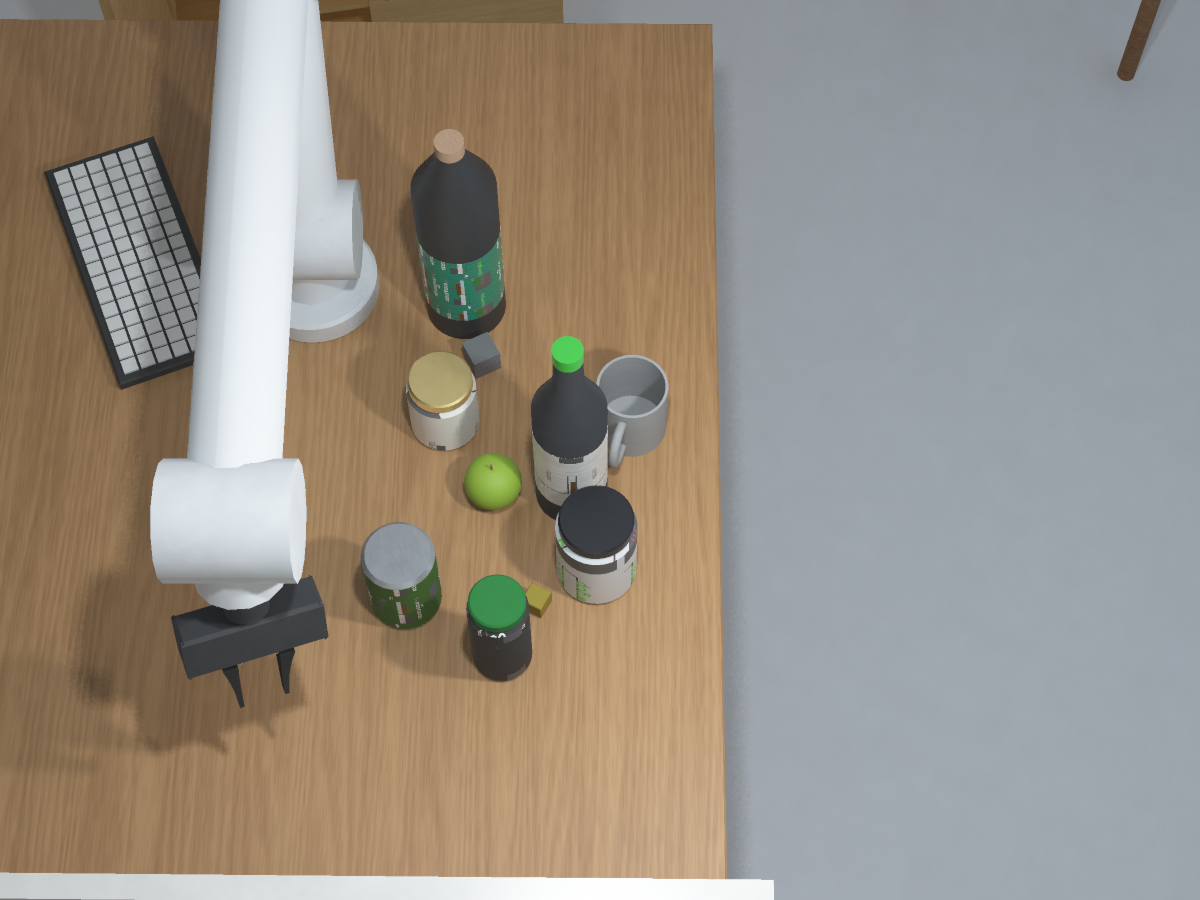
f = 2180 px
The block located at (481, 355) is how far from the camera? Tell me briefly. Estimated at 2.36 meters.
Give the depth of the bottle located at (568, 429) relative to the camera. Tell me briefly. It's about 2.13 meters away.
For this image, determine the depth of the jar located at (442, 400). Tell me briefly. The jar located at (442, 400) sits about 2.26 meters away.
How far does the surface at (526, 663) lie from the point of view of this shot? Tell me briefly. The surface at (526, 663) sits about 2.21 meters away.
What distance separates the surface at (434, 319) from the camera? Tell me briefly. 2.40 meters from the camera.
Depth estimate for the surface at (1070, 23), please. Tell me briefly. Depth: 3.58 meters.
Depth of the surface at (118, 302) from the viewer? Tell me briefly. About 2.41 meters from the camera.
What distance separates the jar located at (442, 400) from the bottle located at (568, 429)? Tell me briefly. About 0.19 meters apart.
